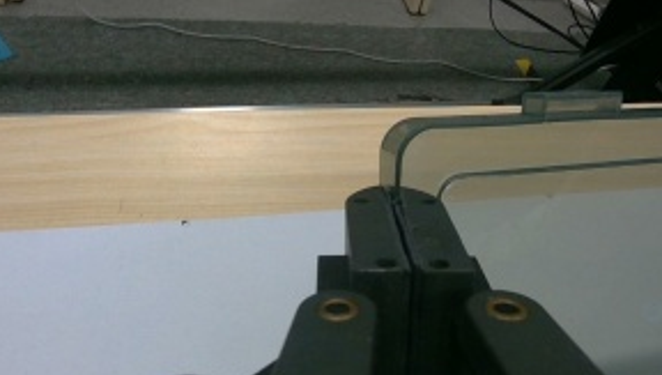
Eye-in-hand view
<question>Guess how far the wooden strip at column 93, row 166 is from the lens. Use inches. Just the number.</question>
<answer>14.8</answer>
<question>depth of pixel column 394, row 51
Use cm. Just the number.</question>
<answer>149.8</answer>
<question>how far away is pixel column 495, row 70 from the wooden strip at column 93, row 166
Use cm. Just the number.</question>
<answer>132.8</answer>
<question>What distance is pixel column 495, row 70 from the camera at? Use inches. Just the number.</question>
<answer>58.1</answer>
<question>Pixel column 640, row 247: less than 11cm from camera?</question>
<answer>No.</answer>
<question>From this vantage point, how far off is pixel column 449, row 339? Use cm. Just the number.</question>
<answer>8.0</answer>
